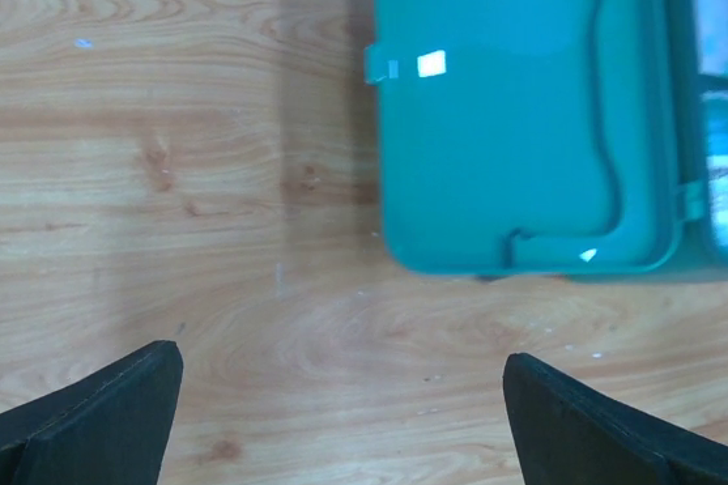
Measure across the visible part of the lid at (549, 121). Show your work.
Real size ≈ 16.1 cm
Opposite edges: (380, 123), (674, 120)
Size in the image = √((674 − 380)² + (123 − 120)²) = 294 px
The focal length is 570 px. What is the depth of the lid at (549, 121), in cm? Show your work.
Distance from the camera = focal length × real size ÷ size in the image = 570 × 16.1 ÷ 294 = 31.2 cm
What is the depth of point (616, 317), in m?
0.43
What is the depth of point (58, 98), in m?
0.31
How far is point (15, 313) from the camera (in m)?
0.30
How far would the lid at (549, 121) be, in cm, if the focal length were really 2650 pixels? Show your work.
Distance from the camera = focal length × real size ÷ size in the image = 2650 × 16.1 ÷ 294 = 145.1 cm
